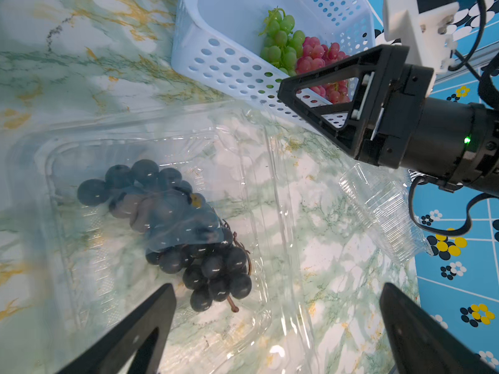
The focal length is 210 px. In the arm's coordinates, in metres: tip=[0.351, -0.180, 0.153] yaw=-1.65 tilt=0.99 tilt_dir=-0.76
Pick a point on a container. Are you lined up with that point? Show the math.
Container: at (96, 278)
Going straight down, the gripper lands at: (184, 266)
Error right in the picture: about -0.051 m
Error up in the picture: about -0.006 m
Picture right, in the arm's axes = (cos(yaw), sin(yaw)) = (cos(-1.65), sin(-1.65)) = (-0.079, -0.997)
Picture up, in the arm's axes = (-sin(yaw), cos(yaw)) = (0.997, -0.079)
Move = error right * picture right + error up * picture up = -0.051 * (-0.079, -0.997) + (-0.006) * (0.997, -0.079) = (-0.002, 0.051) m
Target = tip + move = (0.351, -0.180) + (-0.002, 0.051) = (0.349, -0.129) m
Distance to move = sqrt((-0.002)^2 + 0.051^2) = 0.051 m
Lined up (within 0.02 m)? 0.051 >= 0.02, so no
